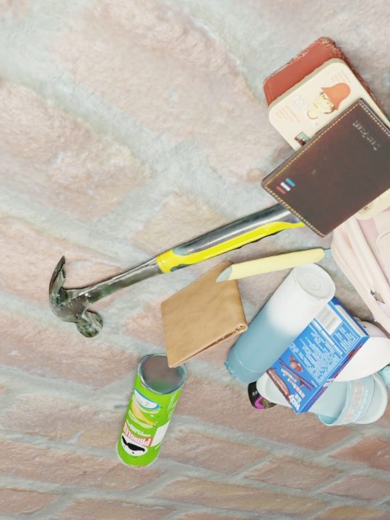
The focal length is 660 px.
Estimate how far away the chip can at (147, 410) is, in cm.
100.7
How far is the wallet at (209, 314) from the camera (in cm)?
81.3
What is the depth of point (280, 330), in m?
0.880
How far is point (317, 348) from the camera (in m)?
0.929
